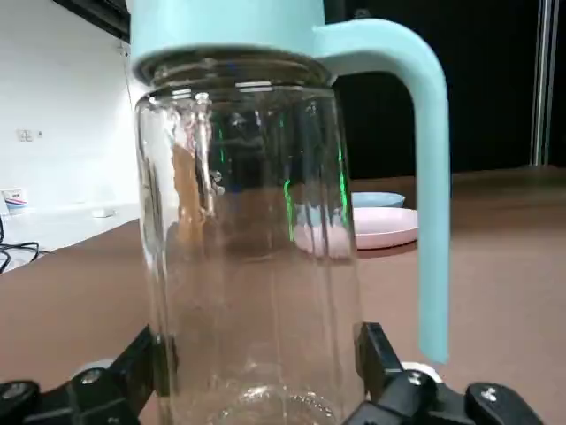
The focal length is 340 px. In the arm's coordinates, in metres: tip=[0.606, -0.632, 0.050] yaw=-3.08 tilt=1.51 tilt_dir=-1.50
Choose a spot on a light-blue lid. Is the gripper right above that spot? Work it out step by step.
Light-blue lid: pixel (230, 30)
Spot straight below the gripper: below the picture
Offset right in the picture ≈ 0.005 m
Offset up in the picture ≈ -0.042 m, ignoring height (the point only appears above the landing spot because of the viewpoint)
Picture right, in the arm's axes = (cos(yaw), sin(yaw)) = (cos(-3.08), sin(-3.08)) = (-0.998, -0.062)
Picture up, in the arm's axes = (-sin(yaw), cos(yaw)) = (0.062, -0.998)
Move = offset right * picture right + offset up * picture up = 0.005 * (-0.998, -0.062) + (-0.042) * (0.062, -0.998) = (-0.008, 0.042) m
Goal = tip + move = (0.606, -0.632) + (-0.008, 0.042) = (0.598, -0.590) m
Distance to move = sqrt((-0.008)^2 + 0.042^2) = 0.043 m
Lined up (within 0.02 m)? 0.043 >= 0.02, so no
